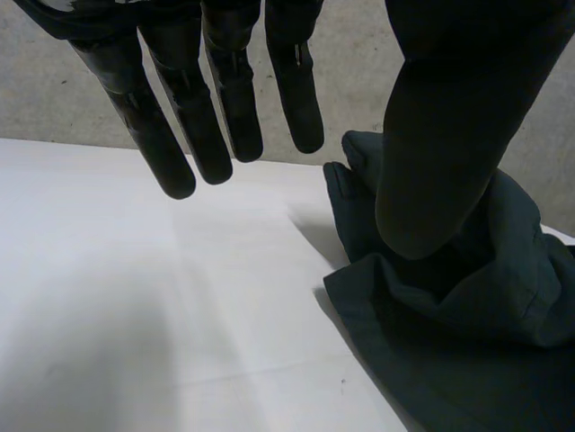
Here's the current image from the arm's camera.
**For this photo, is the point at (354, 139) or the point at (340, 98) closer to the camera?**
point at (354, 139)

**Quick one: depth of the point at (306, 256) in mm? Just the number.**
378

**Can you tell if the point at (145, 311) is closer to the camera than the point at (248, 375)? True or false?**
False.

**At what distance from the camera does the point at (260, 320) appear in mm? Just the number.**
264

